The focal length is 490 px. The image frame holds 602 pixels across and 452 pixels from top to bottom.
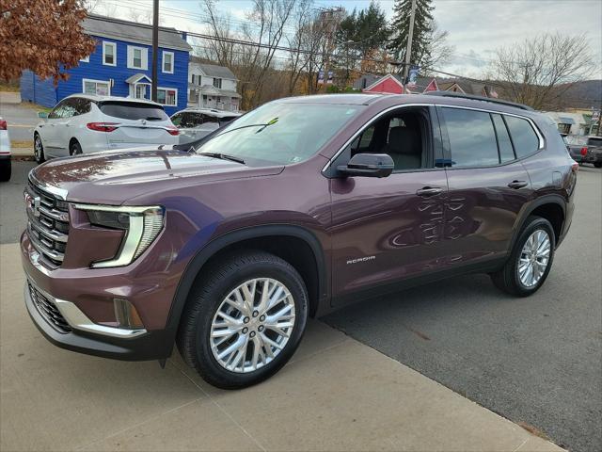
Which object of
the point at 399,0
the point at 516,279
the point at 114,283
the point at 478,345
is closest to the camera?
the point at 114,283

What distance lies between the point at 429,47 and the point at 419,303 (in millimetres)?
58207

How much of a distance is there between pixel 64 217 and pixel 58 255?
209mm

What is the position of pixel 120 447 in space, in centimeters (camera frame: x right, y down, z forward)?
(-89, 109, 243)

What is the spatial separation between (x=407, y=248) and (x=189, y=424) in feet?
6.19

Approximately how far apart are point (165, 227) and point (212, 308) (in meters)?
0.52

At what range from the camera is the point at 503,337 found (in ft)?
13.0

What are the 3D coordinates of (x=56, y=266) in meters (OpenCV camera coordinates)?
(-1.27, 0.21, 2.56)

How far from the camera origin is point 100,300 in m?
2.42

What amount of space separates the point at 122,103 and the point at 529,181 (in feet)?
26.6

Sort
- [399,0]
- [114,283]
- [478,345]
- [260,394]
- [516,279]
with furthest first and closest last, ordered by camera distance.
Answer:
[399,0], [516,279], [478,345], [260,394], [114,283]

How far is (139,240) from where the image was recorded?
7.97ft

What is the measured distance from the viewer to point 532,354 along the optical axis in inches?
145

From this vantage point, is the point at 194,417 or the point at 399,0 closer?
the point at 194,417

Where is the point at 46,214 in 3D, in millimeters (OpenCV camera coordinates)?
(-1389, -64, 2686)

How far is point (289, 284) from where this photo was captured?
9.63 ft

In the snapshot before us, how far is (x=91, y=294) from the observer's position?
242cm

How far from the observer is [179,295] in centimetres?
253

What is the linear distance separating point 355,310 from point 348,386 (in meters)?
1.26

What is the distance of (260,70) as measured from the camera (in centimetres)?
5216

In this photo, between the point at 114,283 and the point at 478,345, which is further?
the point at 478,345

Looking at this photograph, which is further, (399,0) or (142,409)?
(399,0)

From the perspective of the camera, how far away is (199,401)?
284 cm
